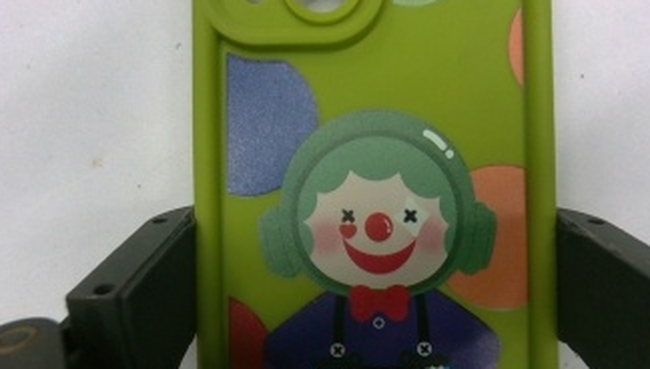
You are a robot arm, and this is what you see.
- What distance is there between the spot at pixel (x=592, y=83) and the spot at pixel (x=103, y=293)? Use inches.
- 4.4 inches.
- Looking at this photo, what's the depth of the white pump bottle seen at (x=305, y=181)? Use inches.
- I don't see any white pump bottle in this image.
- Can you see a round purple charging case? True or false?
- False.
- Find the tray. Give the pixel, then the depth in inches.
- I don't see the tray anywhere in the frame.
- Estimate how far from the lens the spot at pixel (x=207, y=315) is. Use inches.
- 3.2 inches.
